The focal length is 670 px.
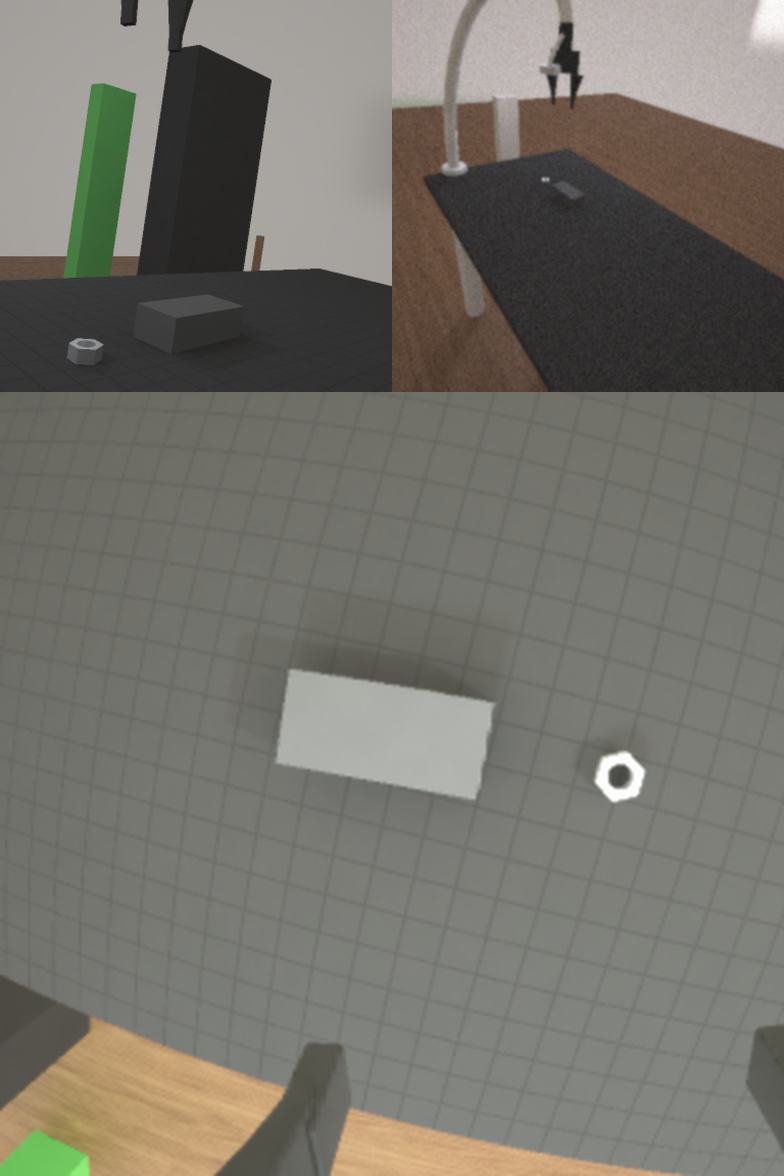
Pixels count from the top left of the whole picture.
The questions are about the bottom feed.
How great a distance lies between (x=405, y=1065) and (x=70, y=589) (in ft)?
1.37

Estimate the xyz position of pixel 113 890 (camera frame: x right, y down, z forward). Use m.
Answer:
(-0.208, 0.075, 0.468)

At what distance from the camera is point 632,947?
0.40 meters

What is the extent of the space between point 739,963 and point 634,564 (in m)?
0.27

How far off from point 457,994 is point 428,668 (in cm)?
21.2

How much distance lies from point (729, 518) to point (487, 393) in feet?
0.56

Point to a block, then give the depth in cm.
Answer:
(385, 731), 37.9 cm

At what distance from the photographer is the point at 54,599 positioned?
1.465 ft

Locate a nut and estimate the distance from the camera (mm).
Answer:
(632,779), 381 mm

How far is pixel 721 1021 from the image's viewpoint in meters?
0.40

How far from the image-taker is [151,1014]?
47.8cm

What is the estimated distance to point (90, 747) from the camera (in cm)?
45.6

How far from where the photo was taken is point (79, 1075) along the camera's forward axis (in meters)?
1.53

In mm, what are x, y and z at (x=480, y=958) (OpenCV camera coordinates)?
(56, 113, 424)

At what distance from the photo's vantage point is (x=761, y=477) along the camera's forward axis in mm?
348

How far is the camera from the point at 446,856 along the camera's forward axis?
1.373 feet
